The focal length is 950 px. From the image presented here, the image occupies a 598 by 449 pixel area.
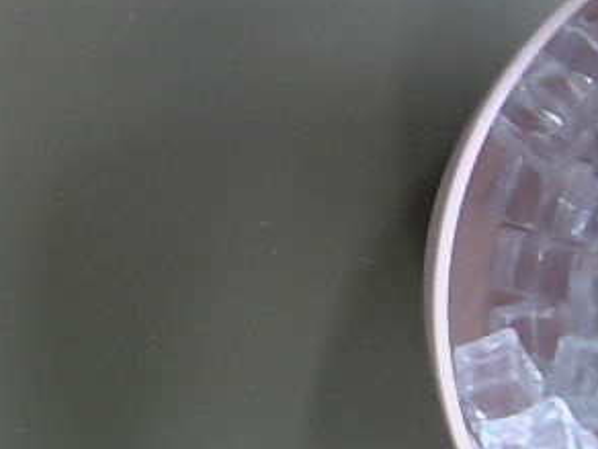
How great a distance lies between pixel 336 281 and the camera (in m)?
0.326

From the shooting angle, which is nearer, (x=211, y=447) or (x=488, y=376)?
(x=488, y=376)

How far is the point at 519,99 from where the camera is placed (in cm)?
27.7

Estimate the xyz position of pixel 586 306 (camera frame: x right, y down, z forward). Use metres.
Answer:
(0.083, 0.023, 0.290)

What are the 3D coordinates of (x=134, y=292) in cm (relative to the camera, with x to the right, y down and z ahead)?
(-5.6, 2.3, 31.8)

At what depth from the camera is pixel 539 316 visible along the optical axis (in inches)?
11.87

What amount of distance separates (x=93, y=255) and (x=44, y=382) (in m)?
0.046

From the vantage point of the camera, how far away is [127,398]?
319 mm

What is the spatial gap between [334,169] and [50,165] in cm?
9.7

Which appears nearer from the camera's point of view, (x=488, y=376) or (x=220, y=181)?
(x=488, y=376)

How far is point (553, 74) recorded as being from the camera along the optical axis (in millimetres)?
276

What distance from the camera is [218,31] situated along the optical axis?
12.53 inches

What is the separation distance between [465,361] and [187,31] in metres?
0.139

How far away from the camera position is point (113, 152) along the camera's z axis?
1.035ft

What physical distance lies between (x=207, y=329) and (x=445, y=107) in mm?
110

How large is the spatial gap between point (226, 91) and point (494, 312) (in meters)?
0.112

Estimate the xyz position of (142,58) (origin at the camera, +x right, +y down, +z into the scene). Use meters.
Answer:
(-0.053, -0.056, 0.315)

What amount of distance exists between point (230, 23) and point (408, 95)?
6.5cm

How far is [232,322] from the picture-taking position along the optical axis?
32.3 centimetres

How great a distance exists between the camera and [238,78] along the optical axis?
0.320 m
